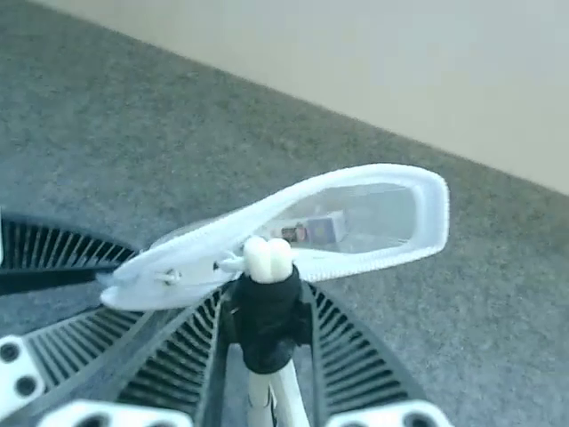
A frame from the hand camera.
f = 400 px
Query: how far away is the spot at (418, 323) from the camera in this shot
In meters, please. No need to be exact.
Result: 0.32
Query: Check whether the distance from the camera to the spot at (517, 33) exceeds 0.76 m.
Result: no
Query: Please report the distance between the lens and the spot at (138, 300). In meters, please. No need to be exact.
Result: 0.15
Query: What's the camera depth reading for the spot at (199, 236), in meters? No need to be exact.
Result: 0.14
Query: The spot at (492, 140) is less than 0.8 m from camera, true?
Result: yes
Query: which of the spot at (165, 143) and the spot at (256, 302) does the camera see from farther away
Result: spot at (165, 143)
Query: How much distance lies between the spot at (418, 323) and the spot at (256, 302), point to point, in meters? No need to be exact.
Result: 0.24
